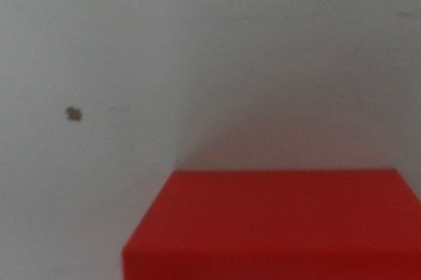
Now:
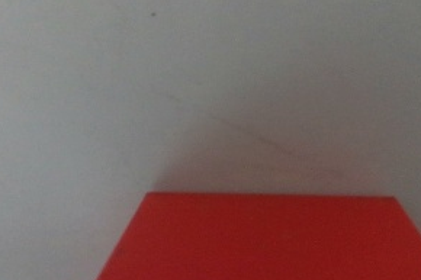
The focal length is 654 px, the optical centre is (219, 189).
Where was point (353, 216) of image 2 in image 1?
moved
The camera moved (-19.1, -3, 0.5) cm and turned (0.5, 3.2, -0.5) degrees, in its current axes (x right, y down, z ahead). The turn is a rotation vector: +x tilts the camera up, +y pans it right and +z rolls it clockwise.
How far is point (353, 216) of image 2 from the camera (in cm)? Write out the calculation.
In image 1: it moved, so can't triangulate
Depth by eye ≈ 12.1 cm
